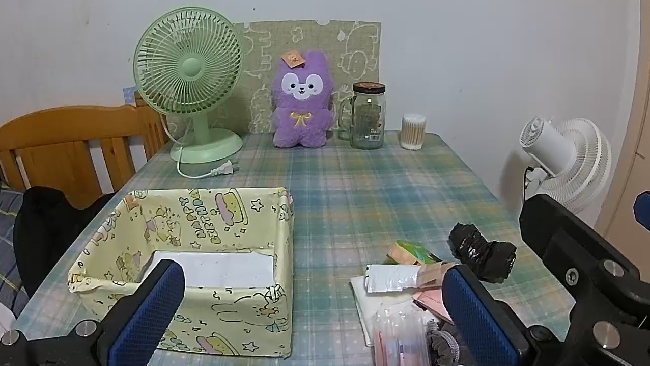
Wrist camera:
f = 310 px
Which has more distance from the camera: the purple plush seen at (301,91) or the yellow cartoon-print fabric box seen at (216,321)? The purple plush sits farther back.
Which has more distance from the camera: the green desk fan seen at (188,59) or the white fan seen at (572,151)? The white fan sits farther back.
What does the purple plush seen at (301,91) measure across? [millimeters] About 127 mm, judging by the image.
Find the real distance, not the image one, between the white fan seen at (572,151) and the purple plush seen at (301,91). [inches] Around 28.6 in.
